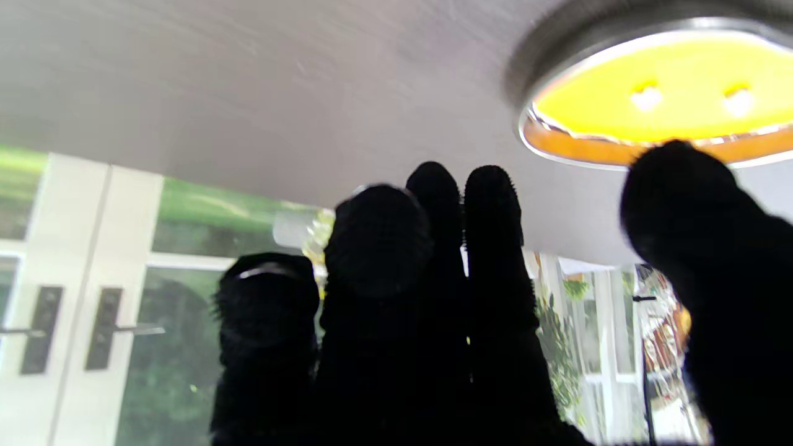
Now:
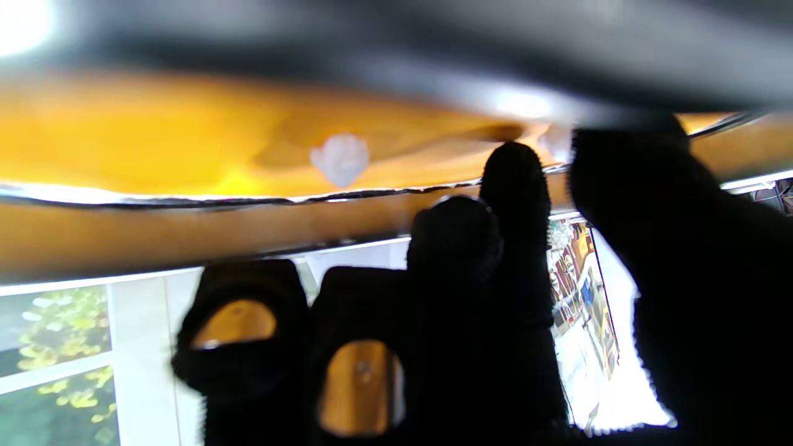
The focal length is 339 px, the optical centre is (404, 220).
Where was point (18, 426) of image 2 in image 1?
hidden
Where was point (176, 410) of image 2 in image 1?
hidden
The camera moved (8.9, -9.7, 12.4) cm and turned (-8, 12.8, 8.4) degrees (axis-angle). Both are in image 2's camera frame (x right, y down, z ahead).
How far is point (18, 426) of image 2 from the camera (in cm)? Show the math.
Same point in image 1: hidden, so can't triangulate
Depth by eye ≈ 26.3 cm
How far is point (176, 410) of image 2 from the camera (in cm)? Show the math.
Same point in image 1: hidden, so can't triangulate
Depth by eye ≈ 34.1 cm
